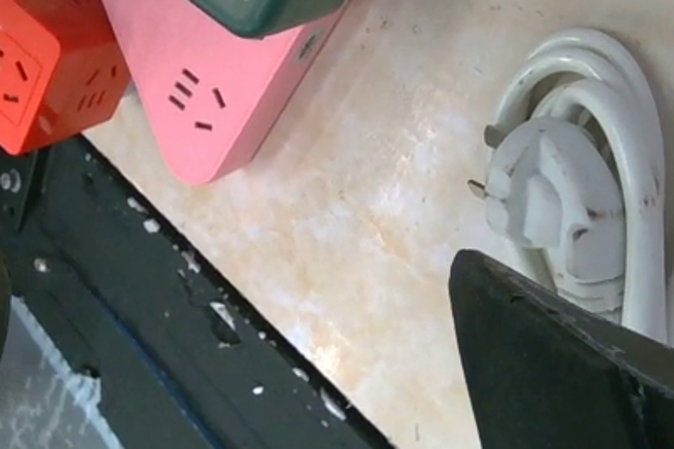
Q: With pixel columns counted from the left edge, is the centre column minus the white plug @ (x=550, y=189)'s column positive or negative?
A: Negative
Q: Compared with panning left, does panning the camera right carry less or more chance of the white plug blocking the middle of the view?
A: More
